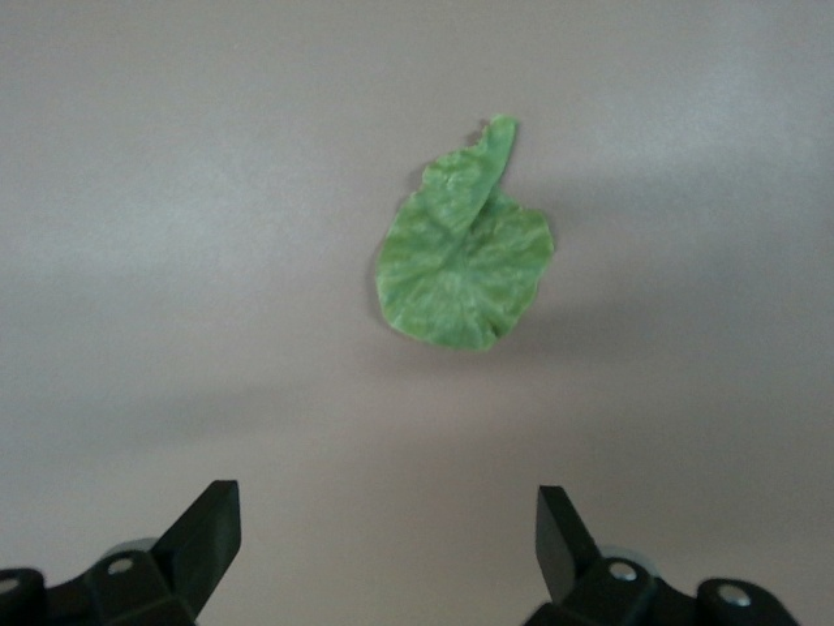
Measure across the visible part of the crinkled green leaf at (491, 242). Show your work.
Physical size ≈ 10.0 cm
Endpoints: (407, 200), (543, 268)
Size in the image = √((543 - 407)² + (268 - 200)²) = 152 px
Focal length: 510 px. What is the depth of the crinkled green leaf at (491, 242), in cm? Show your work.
Distance = focal length · physical size / size in the image = 510 · 10.0 / 152 = 33.6 cm
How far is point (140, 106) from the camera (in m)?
0.31
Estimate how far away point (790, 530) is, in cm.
38.4
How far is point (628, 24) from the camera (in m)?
0.31
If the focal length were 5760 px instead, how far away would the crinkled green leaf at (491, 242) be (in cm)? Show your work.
Distance = focal length · physical size / size in the image = 5760 · 10.0 / 152 = 378.9 cm
